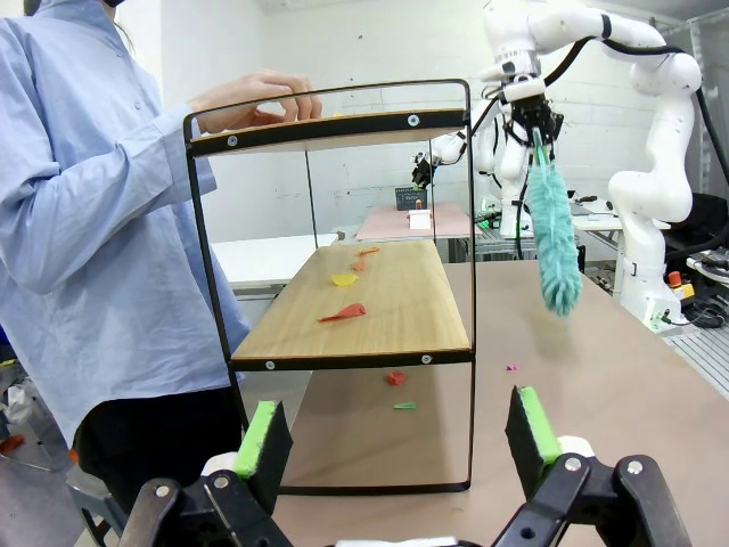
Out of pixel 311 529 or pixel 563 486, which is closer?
pixel 563 486

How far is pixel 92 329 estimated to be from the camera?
0.395 metres

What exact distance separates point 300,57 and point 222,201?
5.608 ft

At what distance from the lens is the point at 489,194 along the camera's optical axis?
2911 millimetres

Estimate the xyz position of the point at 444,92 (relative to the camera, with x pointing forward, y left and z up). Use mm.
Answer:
(3255, -689, 1605)

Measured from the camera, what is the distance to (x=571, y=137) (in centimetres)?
324.7

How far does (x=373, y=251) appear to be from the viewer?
2.098 ft

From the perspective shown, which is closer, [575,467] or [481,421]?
[575,467]

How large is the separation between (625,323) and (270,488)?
752mm

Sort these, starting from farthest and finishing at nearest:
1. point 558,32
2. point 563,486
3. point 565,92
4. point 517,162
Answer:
point 565,92
point 517,162
point 558,32
point 563,486

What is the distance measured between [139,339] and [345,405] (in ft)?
0.903

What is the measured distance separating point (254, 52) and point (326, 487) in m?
3.389

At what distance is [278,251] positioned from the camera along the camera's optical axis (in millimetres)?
1443

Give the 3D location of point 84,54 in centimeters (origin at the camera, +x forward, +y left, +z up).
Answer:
(37.4, 34.9, 28.2)

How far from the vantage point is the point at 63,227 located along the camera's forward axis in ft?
1.014

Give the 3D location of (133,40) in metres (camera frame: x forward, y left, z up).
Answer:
(1.532, 1.114, 1.155)

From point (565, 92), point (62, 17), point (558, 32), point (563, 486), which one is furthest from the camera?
point (565, 92)

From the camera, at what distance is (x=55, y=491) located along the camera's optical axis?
1348 mm

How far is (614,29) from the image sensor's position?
627 millimetres

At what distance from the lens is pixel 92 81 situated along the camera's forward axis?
383 millimetres

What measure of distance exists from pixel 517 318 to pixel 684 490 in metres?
0.471

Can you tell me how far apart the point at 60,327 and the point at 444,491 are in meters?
0.450

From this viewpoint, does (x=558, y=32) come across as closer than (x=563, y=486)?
No
